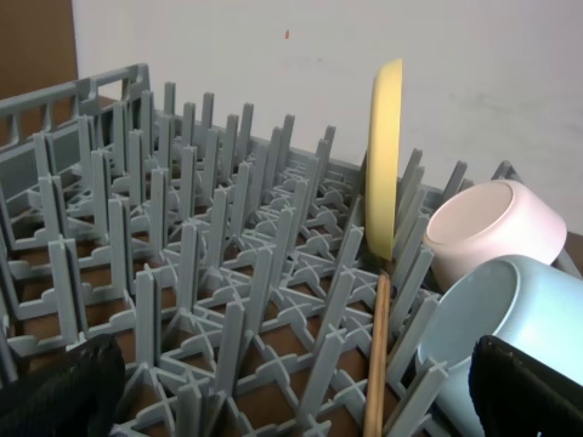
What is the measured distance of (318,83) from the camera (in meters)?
0.57

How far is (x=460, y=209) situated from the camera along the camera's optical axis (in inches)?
13.69

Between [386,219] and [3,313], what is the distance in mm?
276

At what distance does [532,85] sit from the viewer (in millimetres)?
501

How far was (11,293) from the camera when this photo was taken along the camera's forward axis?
0.857 ft

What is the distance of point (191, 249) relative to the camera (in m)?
0.27

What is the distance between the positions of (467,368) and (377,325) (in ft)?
0.36

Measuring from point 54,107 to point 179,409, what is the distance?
0.38 m

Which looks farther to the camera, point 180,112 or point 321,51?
point 180,112

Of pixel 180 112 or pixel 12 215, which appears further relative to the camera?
pixel 180 112

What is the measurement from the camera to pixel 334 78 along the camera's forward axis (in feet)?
1.85

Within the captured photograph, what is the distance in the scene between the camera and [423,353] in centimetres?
24.7

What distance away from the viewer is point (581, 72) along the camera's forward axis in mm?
482

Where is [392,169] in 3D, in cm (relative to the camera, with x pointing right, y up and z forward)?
(7.4, 3.6, 28.8)

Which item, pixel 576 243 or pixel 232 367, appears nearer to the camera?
pixel 232 367

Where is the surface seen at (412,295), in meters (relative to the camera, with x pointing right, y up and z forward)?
(0.095, -0.061, 0.311)

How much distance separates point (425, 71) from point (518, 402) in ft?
1.73
